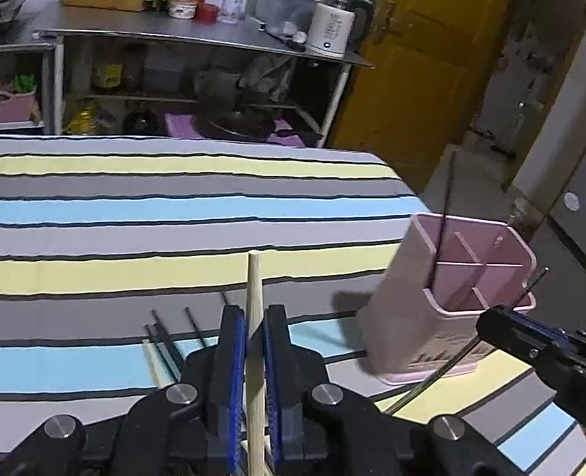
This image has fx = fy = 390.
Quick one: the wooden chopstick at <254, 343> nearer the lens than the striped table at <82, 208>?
yep
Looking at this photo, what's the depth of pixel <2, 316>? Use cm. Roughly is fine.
Looks like 28 centimetres.
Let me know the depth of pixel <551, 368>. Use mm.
Roughly 144 millimetres from the viewpoint.
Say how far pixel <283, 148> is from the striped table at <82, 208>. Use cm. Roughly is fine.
roughly 37 centimetres
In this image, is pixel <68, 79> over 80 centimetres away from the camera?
yep
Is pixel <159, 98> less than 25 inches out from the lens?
nope
